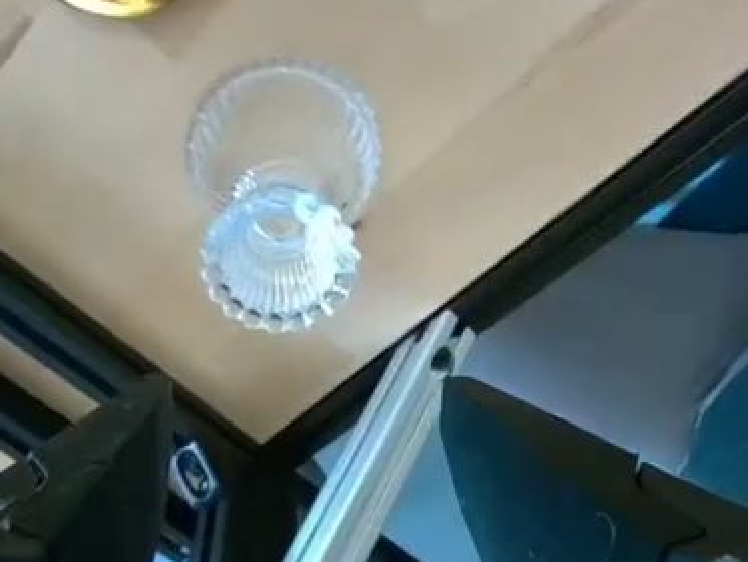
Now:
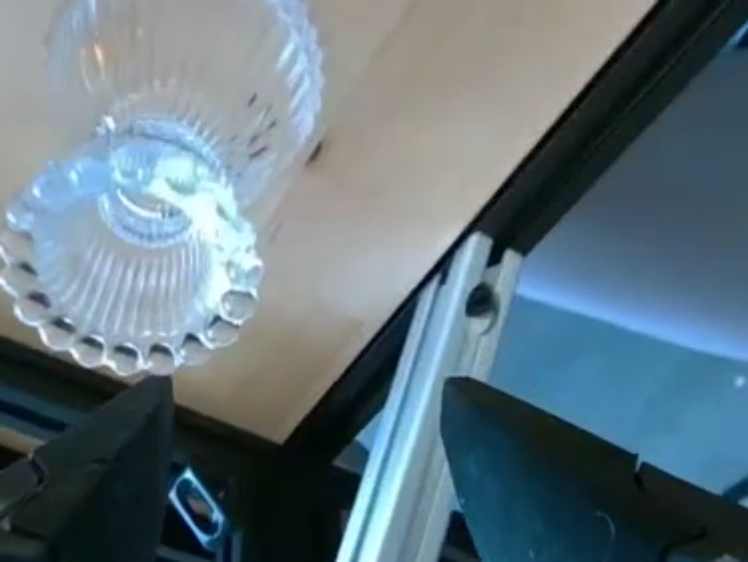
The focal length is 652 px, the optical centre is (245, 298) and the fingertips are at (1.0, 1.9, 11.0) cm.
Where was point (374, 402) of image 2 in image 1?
[340, 425]
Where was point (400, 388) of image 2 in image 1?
[369, 413]
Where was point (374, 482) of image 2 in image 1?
[332, 489]
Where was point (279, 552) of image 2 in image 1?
[254, 529]
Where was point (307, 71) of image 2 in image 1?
[371, 171]
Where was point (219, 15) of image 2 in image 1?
[320, 119]
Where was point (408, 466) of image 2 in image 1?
[363, 480]
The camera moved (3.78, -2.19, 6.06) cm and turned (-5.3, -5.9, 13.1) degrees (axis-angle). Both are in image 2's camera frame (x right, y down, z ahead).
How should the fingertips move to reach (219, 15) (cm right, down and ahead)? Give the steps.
In image 1: (320, 119)
Lens distortion: small
Corrected for the turn = (320, 119) rotated by (5.3, 5.9, -13.1) degrees = (340, 29)
Parallax in x = 340 − 219 = 121 px
Pixels from centre = 340 − 245 = 95 px
Depth = (focal length × move right − pixels from centre × move ahead) ÷ parallax = (652 × 3.78 − 95 × 6.06) ÷ 121 = (2464.56 − 575.7) ÷ 121 = 1888.86 ÷ 121 = 15.6 cm
Right of the camera = (x − centre x) × depth ÷ focal length = (219 − 245) × 15.6 ÷ 652 = -0.6 cm
Down from the camera = (y − centre y) × depth ÷ focal length = (15 − 298) × 15.6 ÷ 652 = -6.8 cm
From the fingertips = (right, down, depth) − fingertips = (-0.6, -6.8, 15.6) − (1.0, 1.9, 11.0) = (-1.6, -8.7, 4.6) cm
Between the fingers? no
